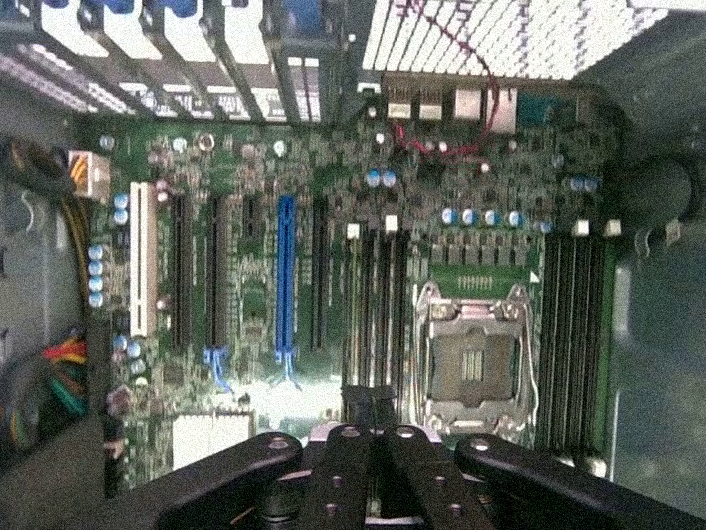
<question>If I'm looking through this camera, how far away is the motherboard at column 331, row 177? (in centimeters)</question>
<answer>Around 26.0 centimetres</answer>
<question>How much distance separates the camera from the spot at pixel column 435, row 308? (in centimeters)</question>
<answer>Around 26.3 centimetres</answer>
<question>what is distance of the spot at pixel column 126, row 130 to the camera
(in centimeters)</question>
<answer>Around 25.1 centimetres</answer>
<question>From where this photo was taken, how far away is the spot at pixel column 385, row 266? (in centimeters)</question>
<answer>Around 26.1 centimetres</answer>
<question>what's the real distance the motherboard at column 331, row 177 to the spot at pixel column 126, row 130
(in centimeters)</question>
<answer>Around 12.2 centimetres</answer>
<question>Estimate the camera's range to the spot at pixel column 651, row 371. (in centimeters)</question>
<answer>Around 24.6 centimetres</answer>
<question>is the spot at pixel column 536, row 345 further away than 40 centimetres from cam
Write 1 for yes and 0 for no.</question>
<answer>0</answer>
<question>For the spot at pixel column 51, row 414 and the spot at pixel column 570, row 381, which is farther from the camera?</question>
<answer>The spot at pixel column 570, row 381</answer>
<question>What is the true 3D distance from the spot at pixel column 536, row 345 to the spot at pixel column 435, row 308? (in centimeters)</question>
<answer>Around 7.1 centimetres</answer>
